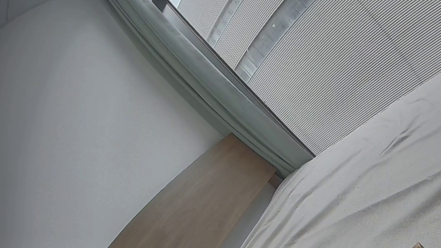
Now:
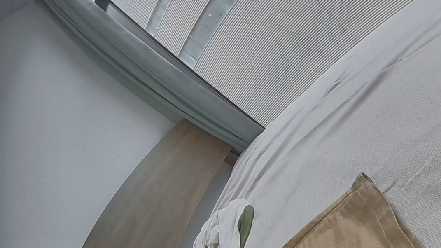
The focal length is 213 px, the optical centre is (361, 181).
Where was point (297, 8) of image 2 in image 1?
[361, 33]
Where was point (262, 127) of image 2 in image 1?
[311, 154]
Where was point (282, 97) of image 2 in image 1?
[336, 126]
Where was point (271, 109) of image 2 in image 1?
[323, 137]
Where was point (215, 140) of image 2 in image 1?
[261, 160]
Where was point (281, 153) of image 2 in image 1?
[330, 214]
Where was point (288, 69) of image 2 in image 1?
[345, 99]
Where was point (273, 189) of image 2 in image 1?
out of view
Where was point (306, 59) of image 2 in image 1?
[367, 90]
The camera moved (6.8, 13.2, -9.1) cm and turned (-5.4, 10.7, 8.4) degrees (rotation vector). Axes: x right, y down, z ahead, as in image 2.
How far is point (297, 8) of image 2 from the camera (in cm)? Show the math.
Same point in image 1: (361, 33)
Lens distortion: too large to triangulate
Estimated depth ≈ 88.9 cm
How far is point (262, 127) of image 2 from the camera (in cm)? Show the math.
Same point in image 1: (311, 154)
Lens distortion: too large to triangulate
Estimated depth ≈ 128.1 cm
